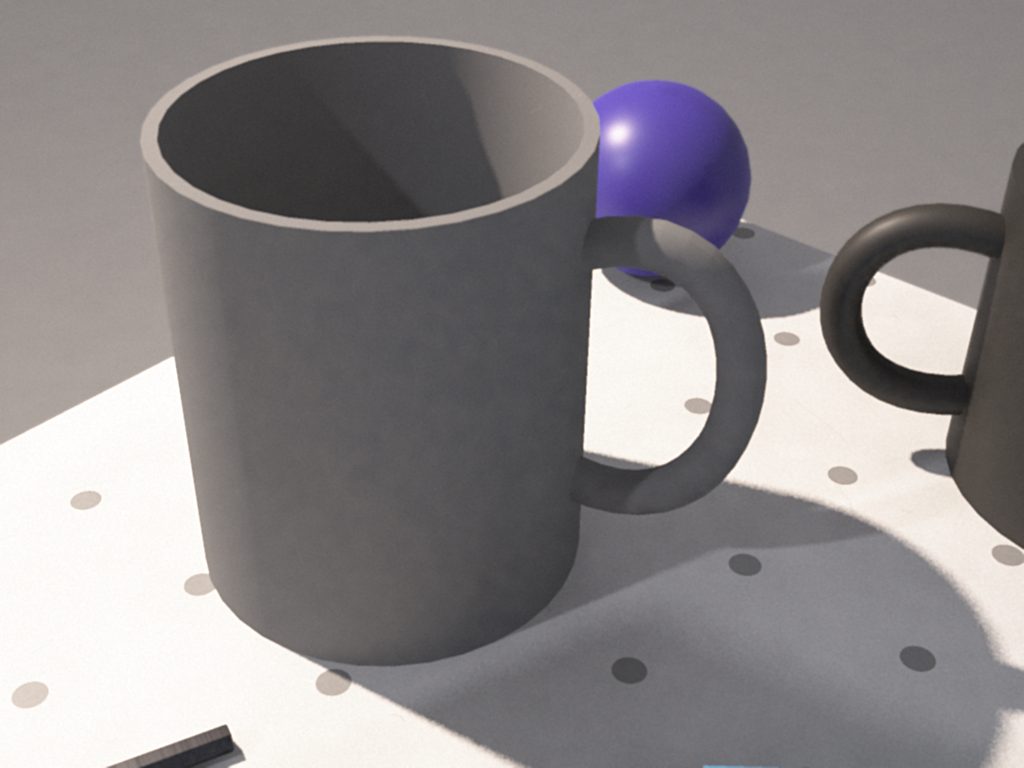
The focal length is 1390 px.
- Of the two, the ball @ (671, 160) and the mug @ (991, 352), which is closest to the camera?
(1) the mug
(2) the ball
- (1) the mug
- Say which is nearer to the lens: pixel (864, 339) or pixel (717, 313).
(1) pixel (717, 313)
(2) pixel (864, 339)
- (1) pixel (717, 313)
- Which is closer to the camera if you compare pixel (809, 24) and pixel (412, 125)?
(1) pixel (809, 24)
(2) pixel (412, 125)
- (2) pixel (412, 125)
